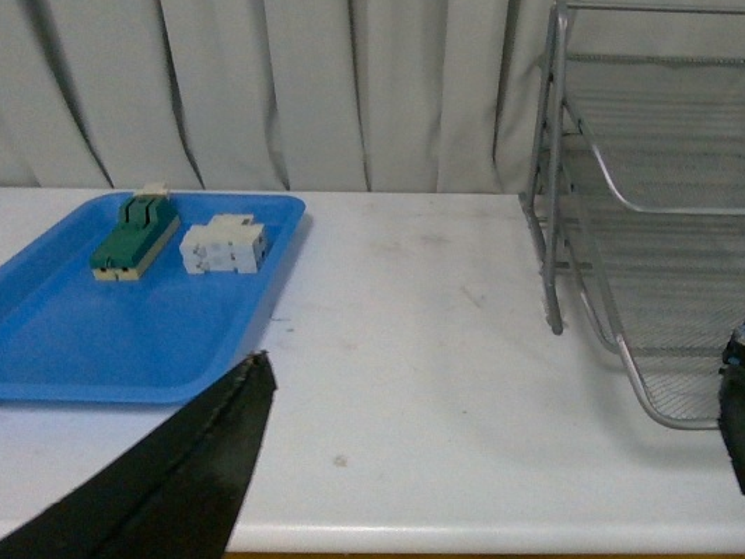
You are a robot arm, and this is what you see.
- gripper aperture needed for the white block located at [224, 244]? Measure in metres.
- Around 0.083 m
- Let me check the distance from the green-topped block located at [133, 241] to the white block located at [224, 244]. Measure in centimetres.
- Around 10.1 cm
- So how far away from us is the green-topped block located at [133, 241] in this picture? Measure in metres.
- Around 0.576 m
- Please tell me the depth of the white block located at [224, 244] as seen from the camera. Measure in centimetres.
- Around 56.4 cm
